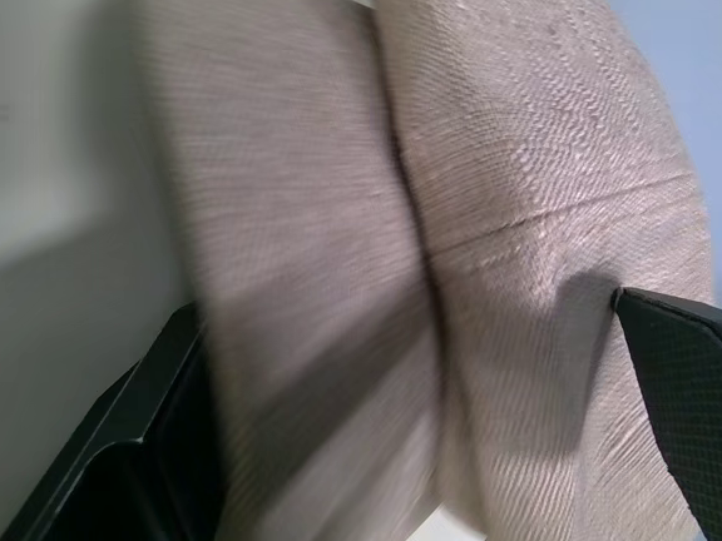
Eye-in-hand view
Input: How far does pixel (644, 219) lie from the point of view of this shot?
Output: ~10.6 cm
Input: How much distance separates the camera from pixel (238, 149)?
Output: ~6.8 cm
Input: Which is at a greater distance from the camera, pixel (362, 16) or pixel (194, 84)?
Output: Pixel (362, 16)
